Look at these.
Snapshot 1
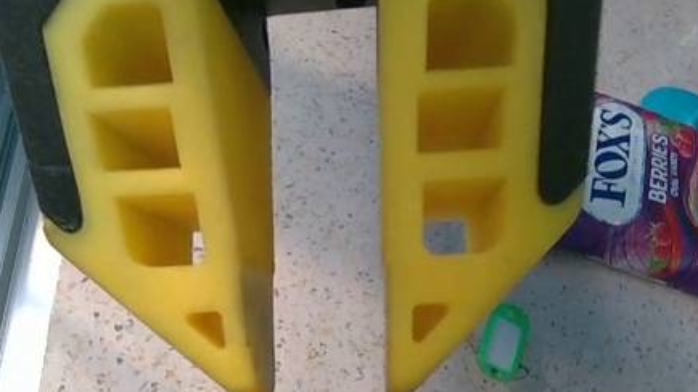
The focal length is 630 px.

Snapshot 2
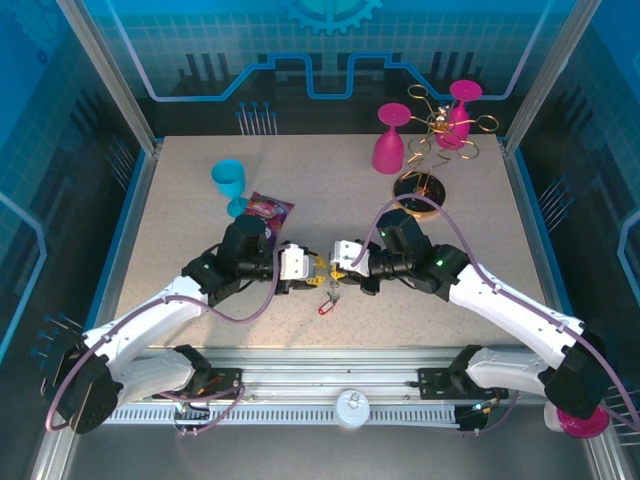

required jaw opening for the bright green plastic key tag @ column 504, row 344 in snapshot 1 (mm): 26
